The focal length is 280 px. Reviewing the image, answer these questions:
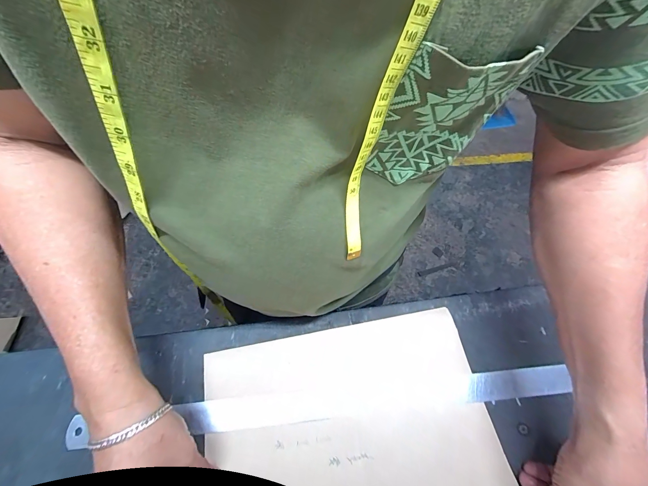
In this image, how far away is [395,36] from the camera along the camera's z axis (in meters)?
0.130

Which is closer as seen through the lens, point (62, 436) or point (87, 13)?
point (87, 13)

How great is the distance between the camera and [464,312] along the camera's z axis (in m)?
0.378

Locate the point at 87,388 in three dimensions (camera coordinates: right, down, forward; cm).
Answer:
(-18.6, 11.5, 21.8)

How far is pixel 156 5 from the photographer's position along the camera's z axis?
122 mm

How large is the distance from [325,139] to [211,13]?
0.085m

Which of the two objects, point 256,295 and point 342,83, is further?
point 256,295

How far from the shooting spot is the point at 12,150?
0.212 metres

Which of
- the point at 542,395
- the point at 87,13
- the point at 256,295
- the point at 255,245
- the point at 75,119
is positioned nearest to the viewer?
the point at 87,13

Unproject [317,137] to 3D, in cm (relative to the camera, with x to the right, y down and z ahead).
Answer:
(-0.4, -6.9, 18.1)

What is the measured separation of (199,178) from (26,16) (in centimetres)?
10.4

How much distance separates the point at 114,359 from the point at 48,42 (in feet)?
0.712

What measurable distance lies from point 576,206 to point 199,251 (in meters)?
0.339

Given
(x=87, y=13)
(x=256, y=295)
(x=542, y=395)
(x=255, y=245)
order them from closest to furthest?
(x=87, y=13) → (x=255, y=245) → (x=256, y=295) → (x=542, y=395)

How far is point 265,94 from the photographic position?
16.5 cm

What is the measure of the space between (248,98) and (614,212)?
30.4 cm

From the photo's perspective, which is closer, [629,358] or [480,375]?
[629,358]

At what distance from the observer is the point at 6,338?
1160 millimetres

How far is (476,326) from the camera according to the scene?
1.223 ft

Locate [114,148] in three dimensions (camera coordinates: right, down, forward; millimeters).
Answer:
(-130, -58, 172)

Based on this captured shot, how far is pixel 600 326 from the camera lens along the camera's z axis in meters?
0.238

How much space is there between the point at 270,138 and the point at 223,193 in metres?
0.057

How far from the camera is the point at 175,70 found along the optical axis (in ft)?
0.475
